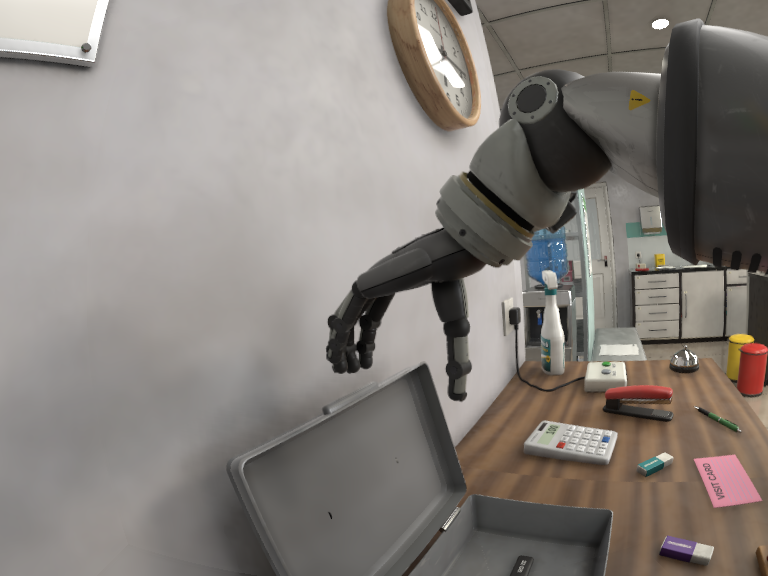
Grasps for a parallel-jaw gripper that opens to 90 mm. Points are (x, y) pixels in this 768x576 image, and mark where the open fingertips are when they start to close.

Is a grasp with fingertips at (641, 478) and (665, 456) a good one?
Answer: Yes

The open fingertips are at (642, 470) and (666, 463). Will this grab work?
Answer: No

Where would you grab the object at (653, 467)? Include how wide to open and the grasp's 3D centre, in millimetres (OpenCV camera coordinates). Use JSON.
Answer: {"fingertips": [[634, 475], [674, 459]], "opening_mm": 81, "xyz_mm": [394, 261, 408]}

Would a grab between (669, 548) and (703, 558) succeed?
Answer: No

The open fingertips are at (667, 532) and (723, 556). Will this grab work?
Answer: No

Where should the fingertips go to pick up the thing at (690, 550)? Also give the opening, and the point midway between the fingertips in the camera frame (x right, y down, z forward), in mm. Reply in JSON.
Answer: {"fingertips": [[678, 574], [690, 533]], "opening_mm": 70, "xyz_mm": [317, 279, 238]}

